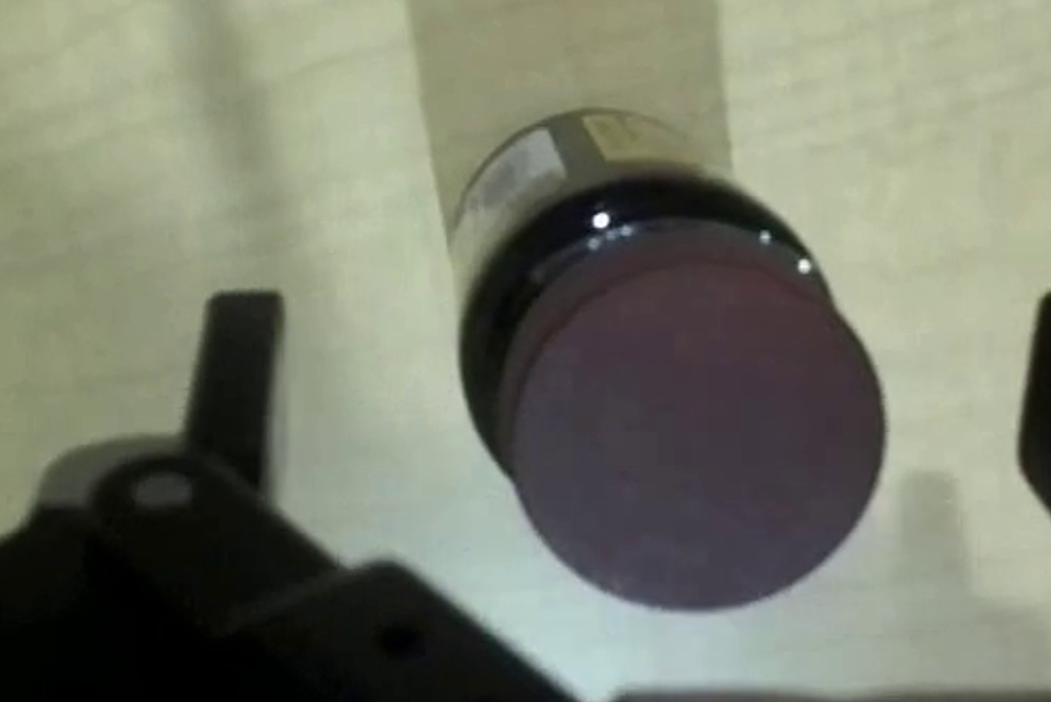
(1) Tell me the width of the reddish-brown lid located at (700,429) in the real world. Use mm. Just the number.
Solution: 38
